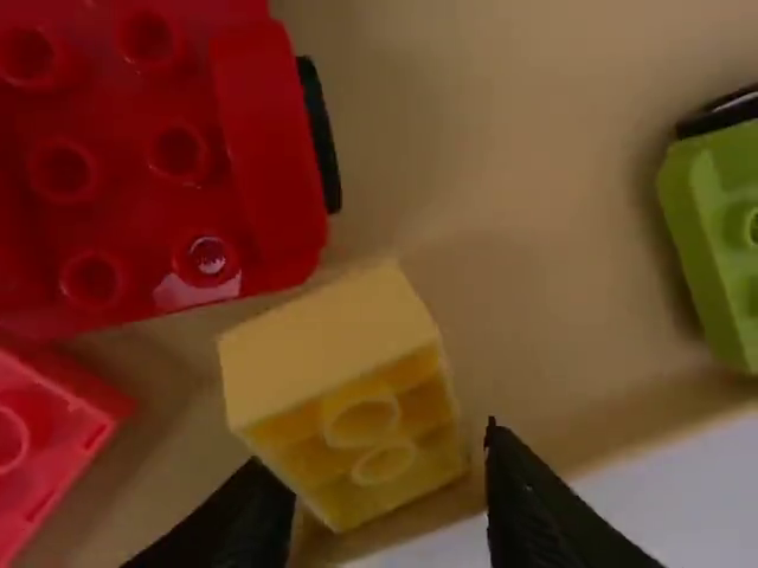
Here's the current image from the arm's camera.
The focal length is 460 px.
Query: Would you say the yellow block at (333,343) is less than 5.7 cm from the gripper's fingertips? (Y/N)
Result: Y
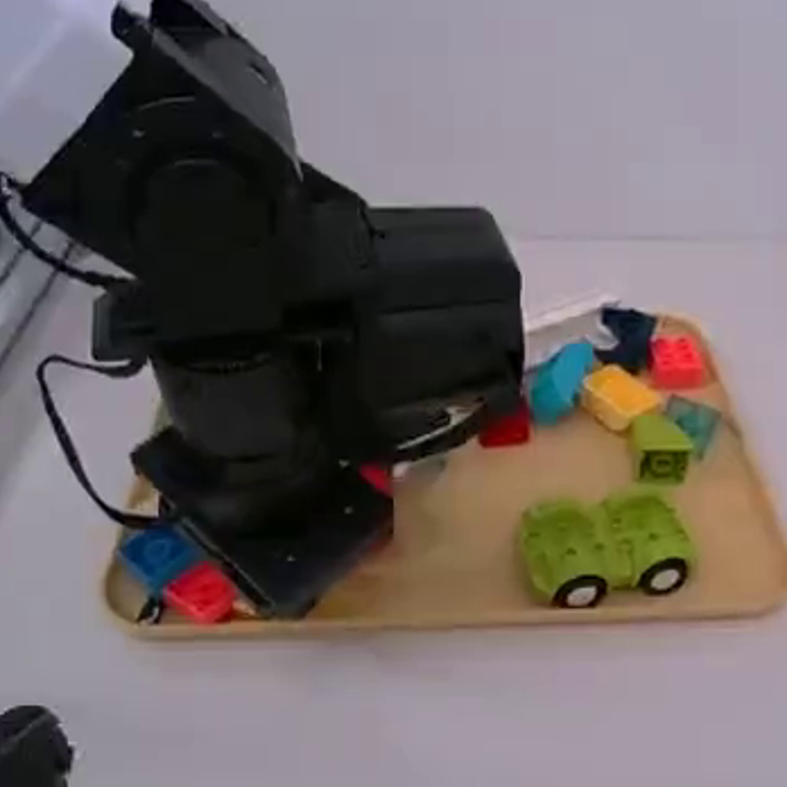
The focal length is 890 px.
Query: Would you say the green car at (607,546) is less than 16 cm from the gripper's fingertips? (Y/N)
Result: N
